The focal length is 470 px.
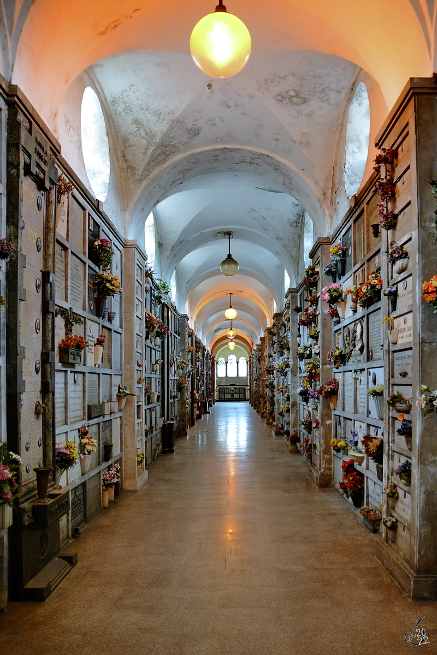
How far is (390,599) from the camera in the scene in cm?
356

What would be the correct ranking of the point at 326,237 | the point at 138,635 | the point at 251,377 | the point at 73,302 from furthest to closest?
the point at 251,377 > the point at 326,237 > the point at 73,302 > the point at 138,635

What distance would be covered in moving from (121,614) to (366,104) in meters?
6.39

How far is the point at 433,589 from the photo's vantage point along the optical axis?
352 cm

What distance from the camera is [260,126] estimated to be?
23.6 ft

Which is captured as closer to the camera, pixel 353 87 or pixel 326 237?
pixel 353 87

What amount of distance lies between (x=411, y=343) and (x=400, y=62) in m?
2.53

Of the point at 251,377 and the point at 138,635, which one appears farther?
the point at 251,377

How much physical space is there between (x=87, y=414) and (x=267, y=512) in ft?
8.46

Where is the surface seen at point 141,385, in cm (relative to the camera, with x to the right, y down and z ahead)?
(-134, 101, 824)

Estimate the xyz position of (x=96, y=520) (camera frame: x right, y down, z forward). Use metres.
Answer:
(-1.46, 2.32, 5.65)

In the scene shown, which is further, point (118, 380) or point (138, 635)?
point (118, 380)

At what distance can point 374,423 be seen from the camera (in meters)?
5.19

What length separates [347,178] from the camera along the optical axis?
680 cm

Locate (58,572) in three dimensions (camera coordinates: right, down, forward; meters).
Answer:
(-1.33, 2.04, 3.91)

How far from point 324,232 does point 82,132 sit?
13.1ft

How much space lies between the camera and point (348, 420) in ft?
21.4

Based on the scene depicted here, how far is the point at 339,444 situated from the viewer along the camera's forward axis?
19.6ft

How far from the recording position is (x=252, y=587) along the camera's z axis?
381cm

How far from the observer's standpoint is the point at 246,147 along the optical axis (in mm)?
7863

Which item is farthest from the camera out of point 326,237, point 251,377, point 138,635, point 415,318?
point 251,377

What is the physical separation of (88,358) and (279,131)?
442 cm

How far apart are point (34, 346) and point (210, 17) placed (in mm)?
2856
